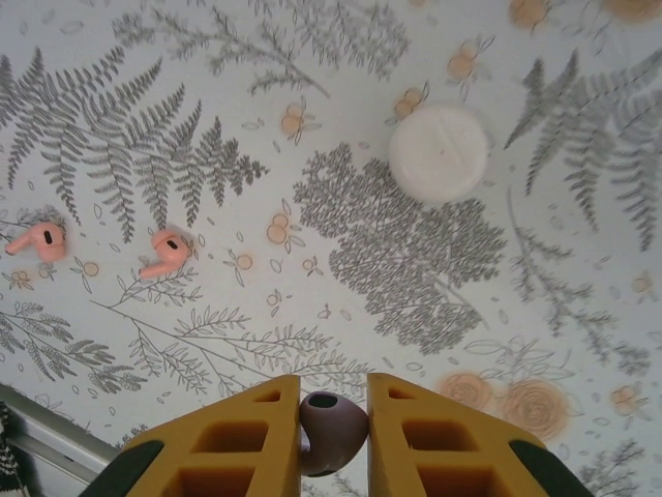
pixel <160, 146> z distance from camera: 22 centimetres.
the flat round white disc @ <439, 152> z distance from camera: 20 centimetres.
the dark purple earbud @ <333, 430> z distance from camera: 8 centimetres.
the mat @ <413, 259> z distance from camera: 23 centimetres.
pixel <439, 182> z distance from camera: 20 centimetres.
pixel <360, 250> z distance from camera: 23 centimetres.
